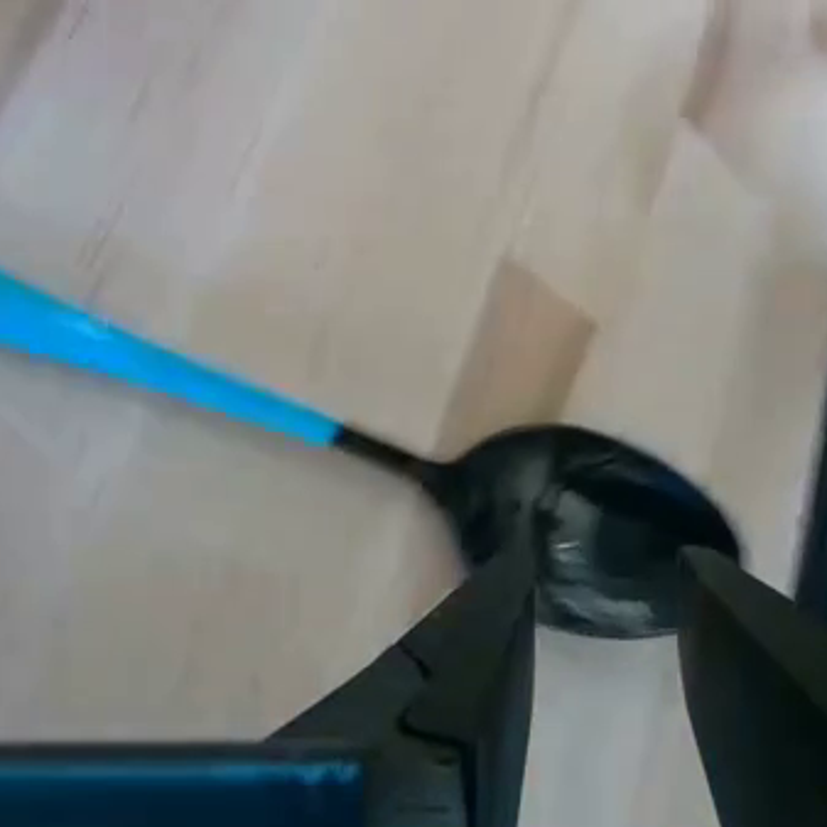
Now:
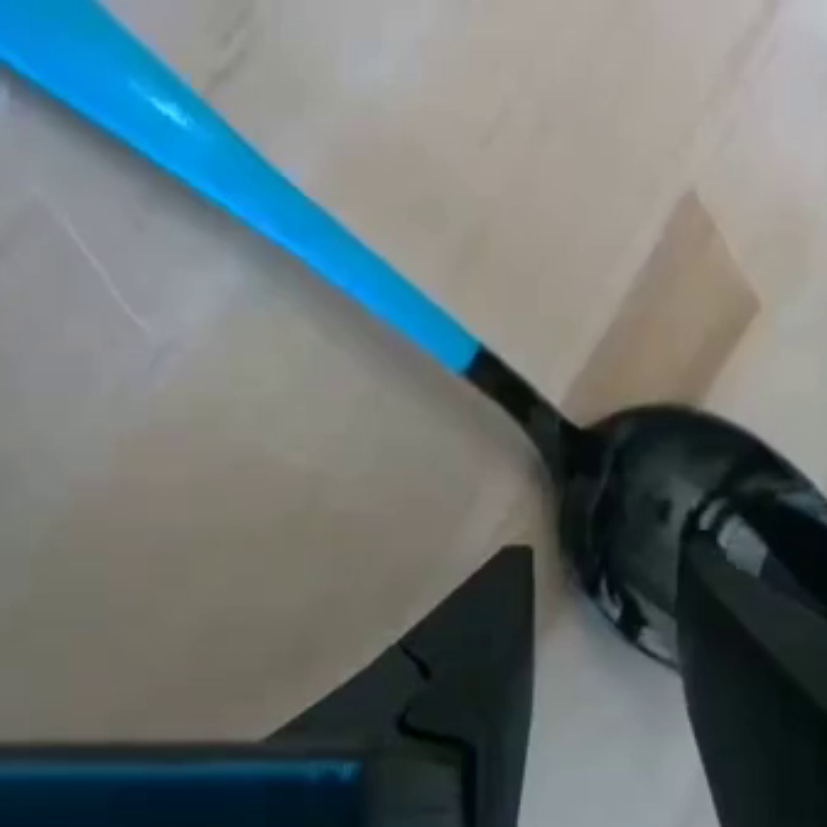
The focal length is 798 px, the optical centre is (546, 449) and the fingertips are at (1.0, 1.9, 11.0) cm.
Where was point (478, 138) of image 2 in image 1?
[309, 268]
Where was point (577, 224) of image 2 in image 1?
[409, 309]
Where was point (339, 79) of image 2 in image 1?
[193, 257]
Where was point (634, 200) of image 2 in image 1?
[454, 277]
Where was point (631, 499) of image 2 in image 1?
[499, 509]
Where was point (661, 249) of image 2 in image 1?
[490, 306]
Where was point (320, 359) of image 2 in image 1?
[222, 460]
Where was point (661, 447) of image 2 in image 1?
[513, 463]
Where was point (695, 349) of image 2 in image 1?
[544, 374]
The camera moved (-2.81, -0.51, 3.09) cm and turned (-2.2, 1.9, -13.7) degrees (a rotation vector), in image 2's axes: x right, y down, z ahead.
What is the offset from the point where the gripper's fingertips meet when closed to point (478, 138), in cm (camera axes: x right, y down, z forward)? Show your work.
Same point in image 1: (309, 268)
Lens distortion: small
With the camera's turn undone = (309, 268) rotated by (2.2, -1.9, 13.7) degrees = (332, 178)
Parallax in x = 332 - 478 = -146 px
Pixels from centre = 332 - 546 = -214 px
Depth = (focal length × move right - pixels from centre × move ahead) / parallax = (798 × (-2.81) - (-214) × 3.09) / (-146) = (-2242.38 - (-661.26)) / (-146) = -1581.12 / (-146) = 10.8 cm
Right of the camera = (x - centre x) × depth / focal length = (478 - 546) × 10.8 / 798 = -0.9 cm
Down from the camera = (y - centre y) × depth / focal length = (138 - 449) × 10.8 / 798 = -4.2 cm
Offset = (right, down, depth) - fingertips = (-0.9, -4.2, 10.8) - (1.0, 1.9, 11.0) = (-1.9, -6.1, -0.2) cm
Would closing now pinch that exact spot? no
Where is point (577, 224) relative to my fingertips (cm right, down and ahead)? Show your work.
Same point in image 1: (409, 309)
Lens distortion: small
With the camera's turn undone = (409, 309) rotated by (2.2, -1.9, 13.7) degrees = (422, 244)
Parallax in x = 422 - 577 = -155 px
Pixels from centre = 422 - 546 = -124 px
Depth = (focal length × move right - pixels from centre × move ahead) / parallax = (798 × (-2.81) - (-124) × 3.09) / (-155) = (-2242.38 - (-383.16)) / (-155) = -1859.22 / (-155) = 12.0 cm
Right of the camera = (x - centre x) × depth / focal length = (577 - 546) × 12.0 / 798 = 0.5 cm
Down from the camera = (y - centre y) × depth / focal length = (224 - 449) × 12.0 / 798 = -3.4 cm
Offset = (right, down, depth) - fingertips = (0.5, -3.4, 12.0) - (1.0, 1.9, 11.0) = (-0.5, -5.3, 1.0) cm
Would closing now pinch that exact spot? no
